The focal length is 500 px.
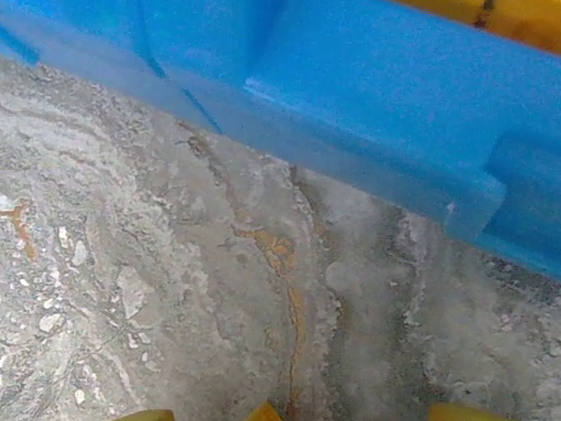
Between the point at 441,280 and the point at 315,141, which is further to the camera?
the point at 441,280

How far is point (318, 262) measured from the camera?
106mm

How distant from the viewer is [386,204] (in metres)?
0.105

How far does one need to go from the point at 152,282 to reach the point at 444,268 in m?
0.063

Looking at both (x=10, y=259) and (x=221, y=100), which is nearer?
(x=221, y=100)

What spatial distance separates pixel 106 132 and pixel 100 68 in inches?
1.67

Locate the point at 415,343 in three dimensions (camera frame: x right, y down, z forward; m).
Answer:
(0.028, 0.027, 0.099)

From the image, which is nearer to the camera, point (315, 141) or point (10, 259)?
point (315, 141)

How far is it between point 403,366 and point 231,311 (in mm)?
38

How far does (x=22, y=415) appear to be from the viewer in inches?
4.38

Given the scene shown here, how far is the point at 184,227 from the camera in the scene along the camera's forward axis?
0.112m

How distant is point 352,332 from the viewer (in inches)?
4.01

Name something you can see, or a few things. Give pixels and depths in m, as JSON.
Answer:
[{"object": "blue plastic tray", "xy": [398, 101], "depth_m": 0.051}]

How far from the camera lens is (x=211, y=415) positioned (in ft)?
0.341

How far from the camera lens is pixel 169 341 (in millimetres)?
108

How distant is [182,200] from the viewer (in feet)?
0.372

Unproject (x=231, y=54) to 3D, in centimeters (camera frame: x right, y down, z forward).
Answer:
(-0.5, -1.7, 5.5)
